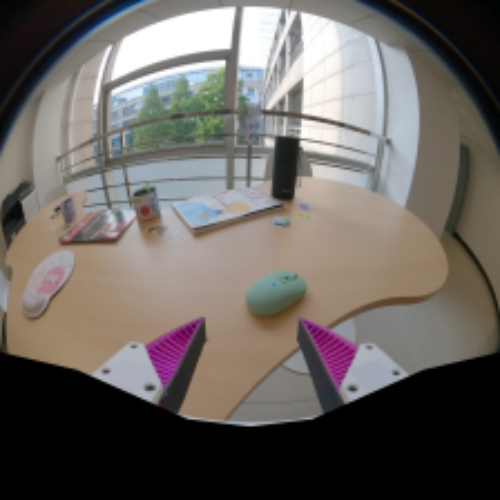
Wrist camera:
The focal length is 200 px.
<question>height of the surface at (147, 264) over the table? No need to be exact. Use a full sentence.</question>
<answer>The surface at (147, 264) is 0 cm above the table.</answer>
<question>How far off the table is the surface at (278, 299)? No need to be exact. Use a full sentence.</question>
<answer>Measured up from the table, the surface at (278, 299) is at 3 cm.</answer>
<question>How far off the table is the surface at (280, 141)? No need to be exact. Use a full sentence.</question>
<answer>Relative to the table, the height of the surface at (280, 141) is 19 cm.</answer>
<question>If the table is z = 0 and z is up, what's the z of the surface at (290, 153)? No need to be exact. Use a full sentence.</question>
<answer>The surface at (290, 153) is 16 cm above the table.</answer>
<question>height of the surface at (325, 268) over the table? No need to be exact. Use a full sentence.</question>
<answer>Relative to the table, the height of the surface at (325, 268) is 0 cm.</answer>
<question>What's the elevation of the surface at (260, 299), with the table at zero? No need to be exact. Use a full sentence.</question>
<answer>Relative to the table, the height of the surface at (260, 299) is 3 cm.</answer>
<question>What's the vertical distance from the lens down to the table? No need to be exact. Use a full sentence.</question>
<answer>The camera is 23 cm above the table.</answer>
